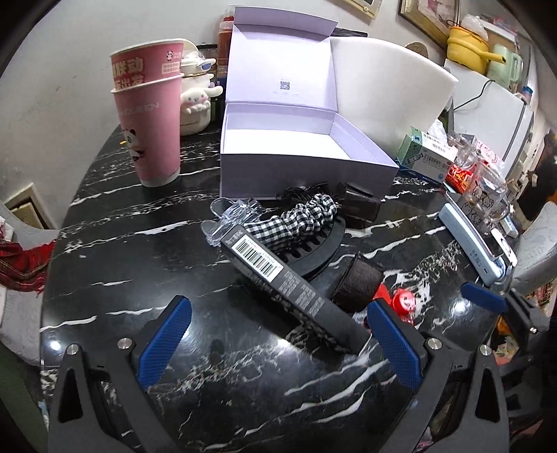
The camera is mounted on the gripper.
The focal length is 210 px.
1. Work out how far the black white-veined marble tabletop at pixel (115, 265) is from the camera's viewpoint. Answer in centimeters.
15.8
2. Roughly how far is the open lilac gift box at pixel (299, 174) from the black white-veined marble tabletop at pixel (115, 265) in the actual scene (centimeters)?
21.1
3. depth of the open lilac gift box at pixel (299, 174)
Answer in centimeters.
22.5
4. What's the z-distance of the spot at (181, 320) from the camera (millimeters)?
95
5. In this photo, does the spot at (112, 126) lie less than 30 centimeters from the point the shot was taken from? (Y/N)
N.
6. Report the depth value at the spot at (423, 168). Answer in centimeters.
34.8
